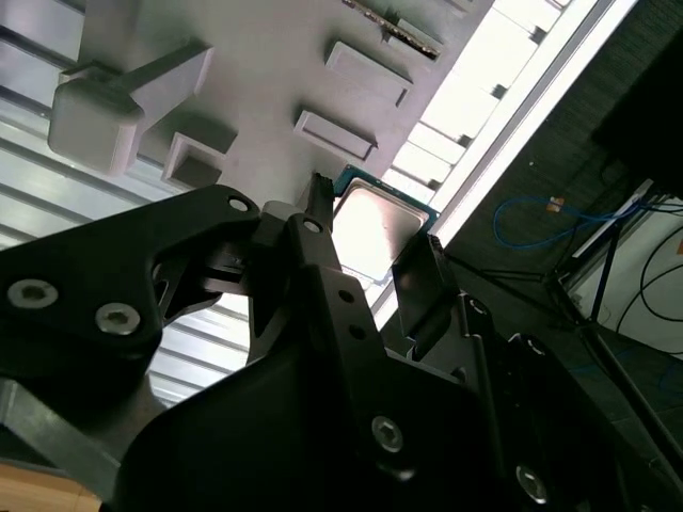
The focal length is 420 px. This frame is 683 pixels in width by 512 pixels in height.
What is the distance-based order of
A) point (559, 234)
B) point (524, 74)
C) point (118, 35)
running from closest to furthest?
point (118, 35), point (524, 74), point (559, 234)

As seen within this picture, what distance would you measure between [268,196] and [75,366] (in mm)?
275

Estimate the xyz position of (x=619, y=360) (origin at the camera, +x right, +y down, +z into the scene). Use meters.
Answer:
(1.116, 0.426, 1.671)

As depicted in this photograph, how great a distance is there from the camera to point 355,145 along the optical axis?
0.296 meters

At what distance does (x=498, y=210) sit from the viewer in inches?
51.33

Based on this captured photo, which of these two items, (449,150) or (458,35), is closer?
(458,35)

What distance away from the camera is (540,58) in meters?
0.280

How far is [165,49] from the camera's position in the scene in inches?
10.57

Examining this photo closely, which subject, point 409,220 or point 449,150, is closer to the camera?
point 409,220

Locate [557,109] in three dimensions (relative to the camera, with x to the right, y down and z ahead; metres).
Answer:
(0.585, -0.389, 1.128)

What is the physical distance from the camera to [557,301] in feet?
4.001

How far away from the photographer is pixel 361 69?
0.267 meters

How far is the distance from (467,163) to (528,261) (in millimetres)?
1213

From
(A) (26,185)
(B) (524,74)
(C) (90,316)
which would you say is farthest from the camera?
(A) (26,185)

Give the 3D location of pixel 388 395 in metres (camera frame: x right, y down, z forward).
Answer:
(0.008, 0.024, 0.070)

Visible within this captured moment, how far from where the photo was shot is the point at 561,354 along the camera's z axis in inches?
65.17

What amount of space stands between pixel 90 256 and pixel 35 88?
0.971 feet

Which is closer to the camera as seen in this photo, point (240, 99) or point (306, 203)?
point (306, 203)

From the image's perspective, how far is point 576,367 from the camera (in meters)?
1.699

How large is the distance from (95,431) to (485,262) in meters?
1.449

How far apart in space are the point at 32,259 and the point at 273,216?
6.2 centimetres

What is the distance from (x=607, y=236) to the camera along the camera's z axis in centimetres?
119.3

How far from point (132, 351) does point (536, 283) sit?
1.516 metres
